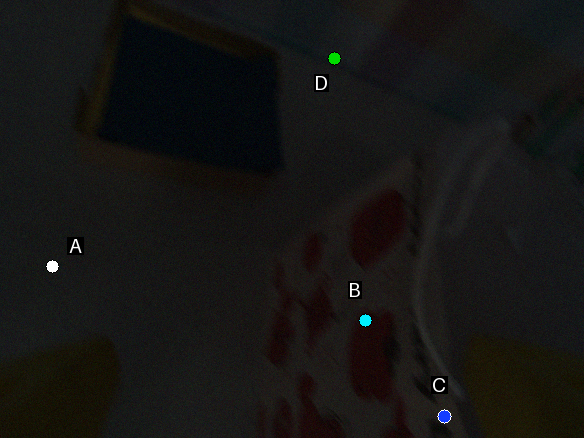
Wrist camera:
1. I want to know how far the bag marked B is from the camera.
around 24.2 cm
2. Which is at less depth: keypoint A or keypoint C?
keypoint C
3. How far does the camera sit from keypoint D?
around 64.2 cm
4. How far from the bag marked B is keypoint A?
around 29.0 cm
